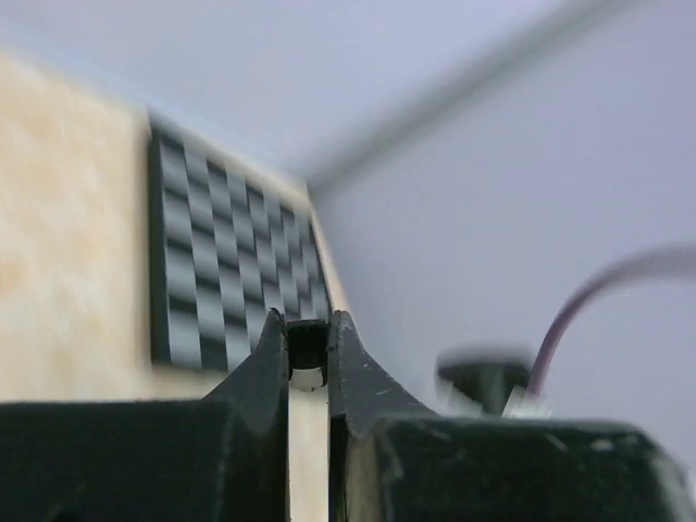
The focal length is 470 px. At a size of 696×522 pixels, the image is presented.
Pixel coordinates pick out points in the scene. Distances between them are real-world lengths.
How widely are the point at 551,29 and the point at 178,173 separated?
0.611 m

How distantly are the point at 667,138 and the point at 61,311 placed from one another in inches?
29.83

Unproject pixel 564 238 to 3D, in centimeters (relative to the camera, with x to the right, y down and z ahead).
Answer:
(31.6, -3.3, 71.1)

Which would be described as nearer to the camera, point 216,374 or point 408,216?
point 216,374

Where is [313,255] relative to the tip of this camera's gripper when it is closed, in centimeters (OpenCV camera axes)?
(-4.4, -2.9, 58.7)

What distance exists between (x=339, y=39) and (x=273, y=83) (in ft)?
0.351

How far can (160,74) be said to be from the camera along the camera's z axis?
0.564m

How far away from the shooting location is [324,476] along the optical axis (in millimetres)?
546

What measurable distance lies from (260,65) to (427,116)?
1.116 ft

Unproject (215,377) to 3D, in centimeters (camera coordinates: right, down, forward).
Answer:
(-13.6, 11.9, 47.1)

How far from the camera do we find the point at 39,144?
1.385 feet

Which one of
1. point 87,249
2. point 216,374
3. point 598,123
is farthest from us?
point 598,123

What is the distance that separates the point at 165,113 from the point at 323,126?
0.267m

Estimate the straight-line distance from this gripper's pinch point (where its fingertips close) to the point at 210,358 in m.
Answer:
0.337

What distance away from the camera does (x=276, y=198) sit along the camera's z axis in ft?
2.362

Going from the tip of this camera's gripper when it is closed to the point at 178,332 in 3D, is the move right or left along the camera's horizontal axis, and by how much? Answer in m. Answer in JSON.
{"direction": "left", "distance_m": 0.149}

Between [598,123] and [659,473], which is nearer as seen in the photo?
[659,473]

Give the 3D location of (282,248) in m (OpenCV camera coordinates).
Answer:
(-0.095, -0.018, 0.667)

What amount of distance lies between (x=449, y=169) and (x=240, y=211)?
15.00 inches

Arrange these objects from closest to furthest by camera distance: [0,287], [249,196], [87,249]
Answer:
[0,287], [87,249], [249,196]

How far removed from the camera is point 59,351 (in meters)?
0.350

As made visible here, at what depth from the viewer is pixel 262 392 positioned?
0.083 meters

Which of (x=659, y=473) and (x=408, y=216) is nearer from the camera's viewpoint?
(x=659, y=473)

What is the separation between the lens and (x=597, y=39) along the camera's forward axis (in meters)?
0.725

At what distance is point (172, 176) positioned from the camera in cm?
53.2

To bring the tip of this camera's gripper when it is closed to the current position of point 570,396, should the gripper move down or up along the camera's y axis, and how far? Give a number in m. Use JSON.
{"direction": "down", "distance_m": 0.170}

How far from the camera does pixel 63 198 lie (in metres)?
0.417
